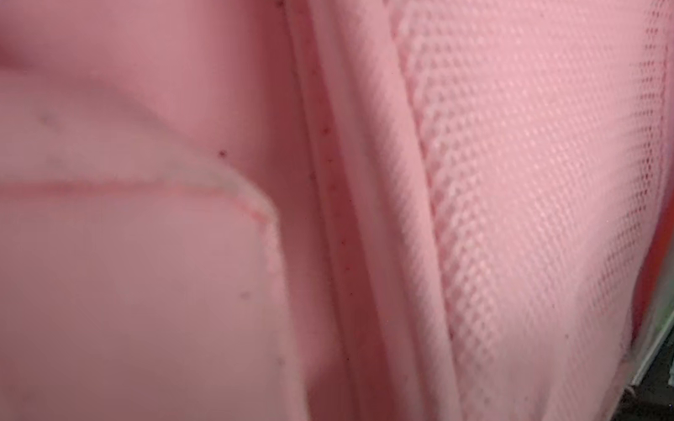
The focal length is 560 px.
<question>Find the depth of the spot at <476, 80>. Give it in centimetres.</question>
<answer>7.3 centimetres</answer>
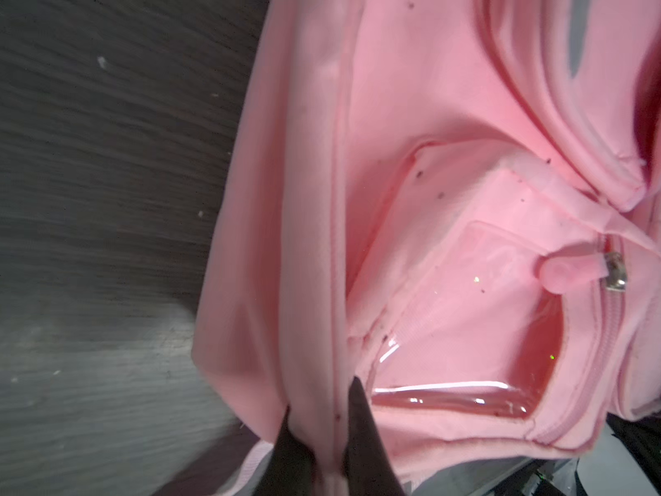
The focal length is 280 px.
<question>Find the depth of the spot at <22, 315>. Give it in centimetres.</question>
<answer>9.4 centimetres</answer>
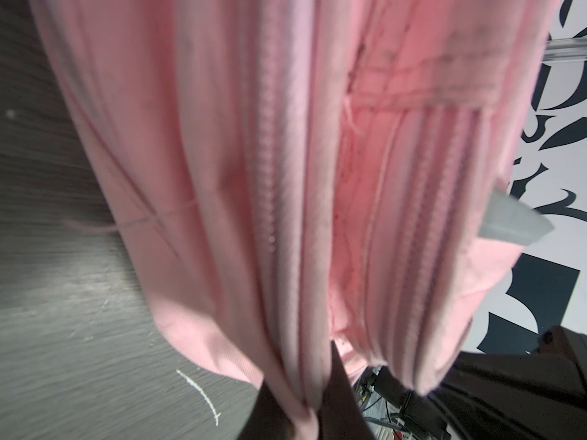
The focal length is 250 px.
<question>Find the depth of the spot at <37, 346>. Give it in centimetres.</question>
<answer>10.4 centimetres</answer>
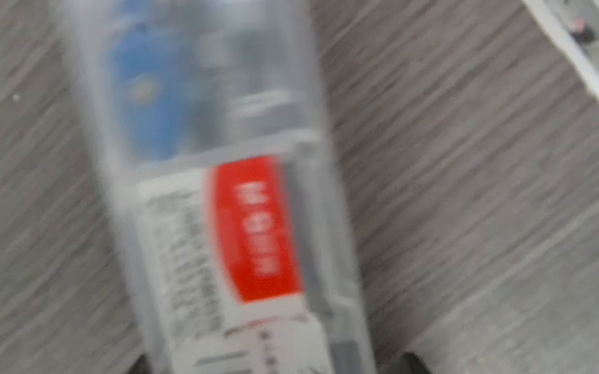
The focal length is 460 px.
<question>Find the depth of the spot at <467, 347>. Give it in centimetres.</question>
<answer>10.4 centimetres</answer>
